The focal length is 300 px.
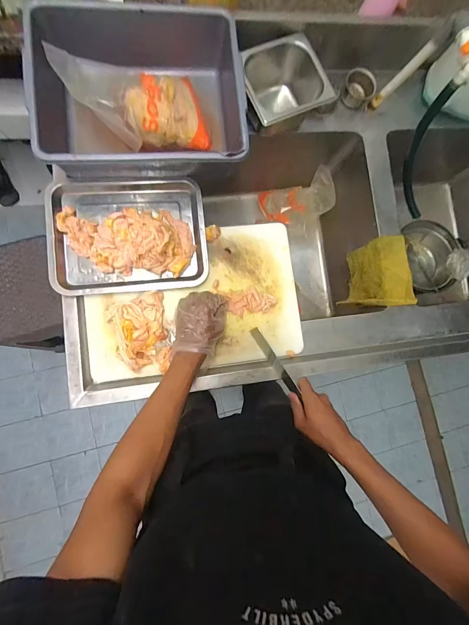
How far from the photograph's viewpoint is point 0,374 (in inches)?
53.32

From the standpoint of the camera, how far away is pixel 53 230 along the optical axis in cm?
59.5

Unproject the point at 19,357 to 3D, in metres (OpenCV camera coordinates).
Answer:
(-0.993, 0.207, 1.374)

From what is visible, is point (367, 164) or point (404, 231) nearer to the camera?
point (367, 164)

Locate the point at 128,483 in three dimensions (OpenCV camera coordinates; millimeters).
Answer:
(-129, 207, 362)

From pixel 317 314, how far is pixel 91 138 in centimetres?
79.2

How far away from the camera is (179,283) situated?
0.629 meters

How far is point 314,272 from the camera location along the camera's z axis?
40.07 inches

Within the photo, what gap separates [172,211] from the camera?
0.643m

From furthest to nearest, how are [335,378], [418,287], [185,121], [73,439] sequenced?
[335,378]
[73,439]
[418,287]
[185,121]

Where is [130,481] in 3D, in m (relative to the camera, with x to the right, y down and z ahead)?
(-0.127, 0.208, 0.366)

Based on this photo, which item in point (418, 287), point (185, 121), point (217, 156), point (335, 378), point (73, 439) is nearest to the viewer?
point (217, 156)

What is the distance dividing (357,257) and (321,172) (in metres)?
0.301

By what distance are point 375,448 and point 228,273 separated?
4.466 ft

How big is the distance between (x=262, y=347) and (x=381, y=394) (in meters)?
1.155

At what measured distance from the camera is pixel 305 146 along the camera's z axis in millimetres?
889

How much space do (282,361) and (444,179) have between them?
0.994 m

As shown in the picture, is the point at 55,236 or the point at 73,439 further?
the point at 73,439

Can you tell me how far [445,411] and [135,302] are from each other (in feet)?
5.799

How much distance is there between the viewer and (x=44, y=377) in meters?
1.382

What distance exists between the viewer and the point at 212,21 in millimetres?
600

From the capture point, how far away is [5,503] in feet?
4.289

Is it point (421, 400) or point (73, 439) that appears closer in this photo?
point (73, 439)
